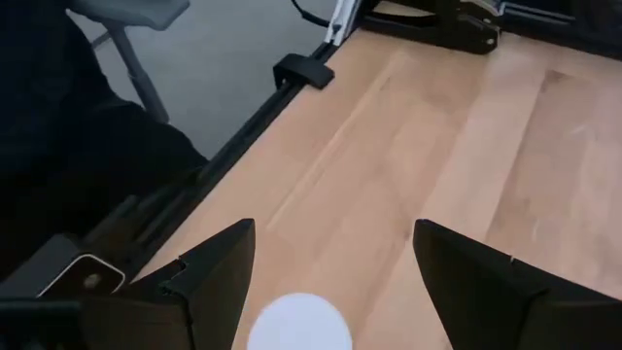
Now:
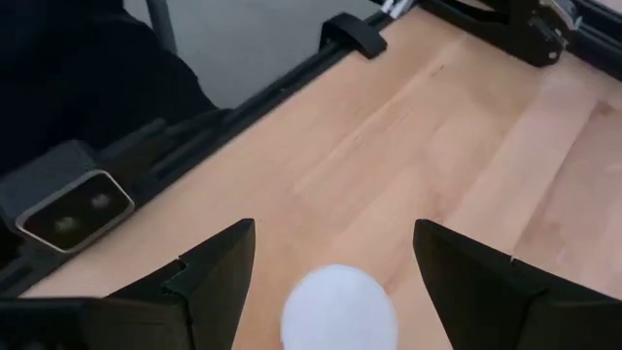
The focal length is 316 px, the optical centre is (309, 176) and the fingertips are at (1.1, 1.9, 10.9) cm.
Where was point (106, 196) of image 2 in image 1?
[97, 275]
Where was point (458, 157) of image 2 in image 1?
[418, 159]
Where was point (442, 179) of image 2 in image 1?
[406, 183]
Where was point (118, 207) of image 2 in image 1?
[110, 282]
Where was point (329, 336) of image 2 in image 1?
out of view
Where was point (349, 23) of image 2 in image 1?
[296, 63]
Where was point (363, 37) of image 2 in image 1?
[311, 71]
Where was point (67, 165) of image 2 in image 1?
[55, 259]
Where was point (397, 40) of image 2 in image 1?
[344, 65]
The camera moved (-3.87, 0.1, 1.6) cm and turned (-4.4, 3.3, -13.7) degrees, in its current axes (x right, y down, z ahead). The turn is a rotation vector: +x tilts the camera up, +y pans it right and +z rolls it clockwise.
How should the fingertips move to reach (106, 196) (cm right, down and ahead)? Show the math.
Same point in image 1: (97, 275)
Lens distortion: small
Without the rotation = (97, 275) rotated by (4.4, -3.3, 13.7) degrees = (58, 197)
Parallax in x = 58 − 106 = -48 px
Pixels from centre = 58 − 309 = -251 px
Depth = (focal length × move right − pixels from centre × move ahead) / parallax = (316 × (-3.87) − (-251) × 1.6) / (-48) = (-1222.92 − (-401.6)) / (-48) = -821.32 / (-48) = 17.1 cm
Right of the camera = (x − centre x) × depth / focal length = (106 − 309) × 17.1 / 316 = -11.0 cm
Down from the camera = (y − centre y) × depth / focal length = (196 − 176) × 17.1 / 316 = 1.1 cm
From the fingertips = (right, down, depth) − fingertips = (-11.0, 1.1, 17.1) − (1.1, 1.9, 10.9) = (-12.1, -0.8, 6.2) cm
Would closing now pinch that exact spot? no
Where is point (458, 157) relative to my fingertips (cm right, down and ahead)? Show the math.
Same point in image 1: (418, 159)
Lens distortion: small
Without the rotation = (418, 159) rotated by (4.4, -3.3, 13.7) degrees = (402, 159)
Parallax in x = 402 − 458 = -56 px
Pixels from centre = 402 − 309 = 93 px
Depth = (focal length × move right − pixels from centre × move ahead) / parallax = (316 × (-3.87) − 93 × 1.6) / (-56) = (-1222.92 − 148.8) / (-56) = -1371.72 / (-56) = 24.5 cm
Right of the camera ≈ 11.7 cm
Down from the camera ≈ -1.4 cm
From the fingertips = (right, down, depth) − fingertips = (11.7, -1.4, 24.5) − (1.1, 1.9, 10.9) = (10.6, -3.3, 13.6) cm
Would closing now pinch that exact spot? no
